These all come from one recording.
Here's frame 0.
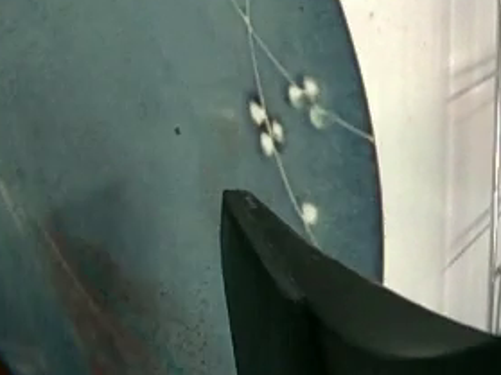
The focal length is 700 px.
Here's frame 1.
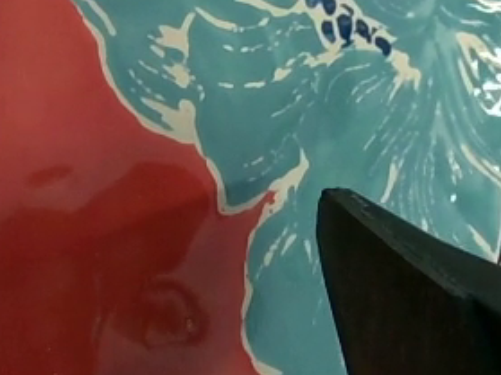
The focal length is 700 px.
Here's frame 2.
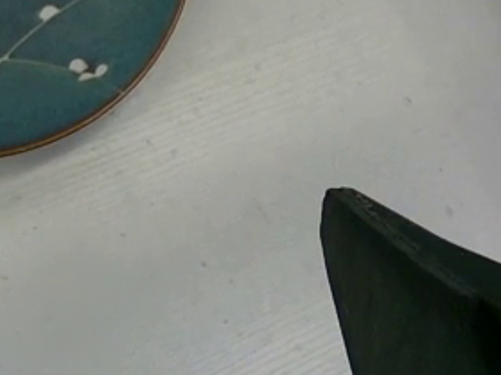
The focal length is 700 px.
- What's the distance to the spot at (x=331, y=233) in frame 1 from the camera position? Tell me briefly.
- Roughly 14.6 centimetres from the viewpoint.
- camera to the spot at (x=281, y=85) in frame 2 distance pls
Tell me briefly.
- Roughly 38.4 centimetres from the viewpoint.
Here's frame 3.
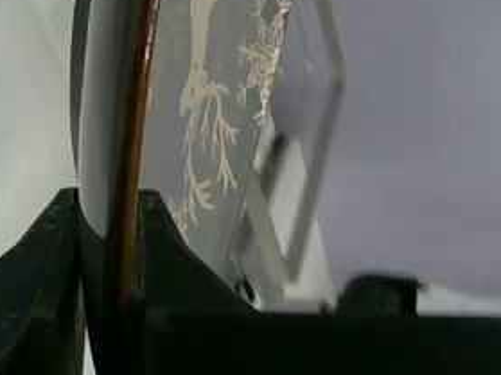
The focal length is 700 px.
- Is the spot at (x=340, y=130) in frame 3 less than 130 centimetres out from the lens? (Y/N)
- Y.
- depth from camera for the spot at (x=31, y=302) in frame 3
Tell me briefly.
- The camera is 8.3 centimetres from the spot at (x=31, y=302) in frame 3.
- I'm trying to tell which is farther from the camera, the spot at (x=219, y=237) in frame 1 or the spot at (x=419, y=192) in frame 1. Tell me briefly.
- The spot at (x=419, y=192) in frame 1 lies farther out.
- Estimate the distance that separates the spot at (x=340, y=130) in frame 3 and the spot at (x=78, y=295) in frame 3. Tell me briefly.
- Roughly 81.2 centimetres in a straight line.
